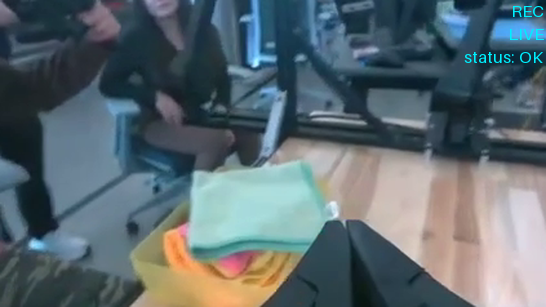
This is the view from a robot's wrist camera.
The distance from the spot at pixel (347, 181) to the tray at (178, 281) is 390 mm.
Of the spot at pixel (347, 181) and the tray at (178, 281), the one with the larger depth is the spot at pixel (347, 181).
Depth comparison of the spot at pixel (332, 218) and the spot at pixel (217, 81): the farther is the spot at pixel (217, 81).
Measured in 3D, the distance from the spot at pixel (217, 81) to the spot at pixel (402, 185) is 552 mm.
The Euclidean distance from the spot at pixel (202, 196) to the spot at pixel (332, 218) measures 179 mm.
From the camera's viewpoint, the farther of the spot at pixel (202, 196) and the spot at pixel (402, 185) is the spot at pixel (402, 185).
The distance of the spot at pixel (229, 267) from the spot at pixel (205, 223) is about 60 mm.
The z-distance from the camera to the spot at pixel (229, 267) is 485 mm.
